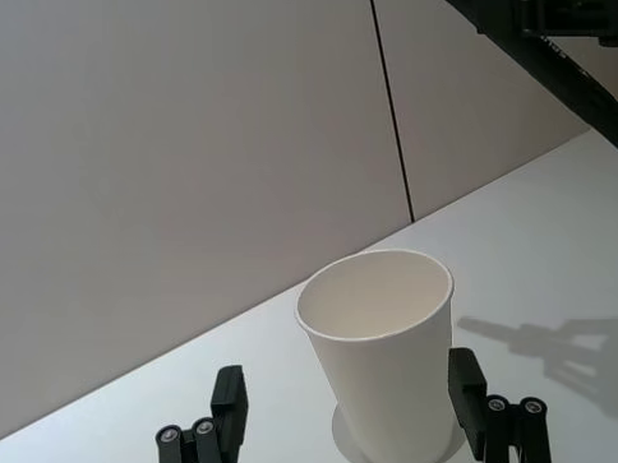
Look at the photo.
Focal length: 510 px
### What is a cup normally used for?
A cup is normally used for holding drinks.

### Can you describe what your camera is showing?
A plain white tapered cup stands on a white surface between my two black gripper fingers, with a pale wall behind it and a dark object at the top right.

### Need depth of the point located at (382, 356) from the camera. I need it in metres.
It's about 0.249 m away.

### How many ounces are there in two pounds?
32 ounces

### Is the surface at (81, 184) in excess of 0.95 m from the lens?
no

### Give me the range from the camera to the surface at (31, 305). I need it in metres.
Around 0.402 m.

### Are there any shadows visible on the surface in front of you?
Yes, on the right side.

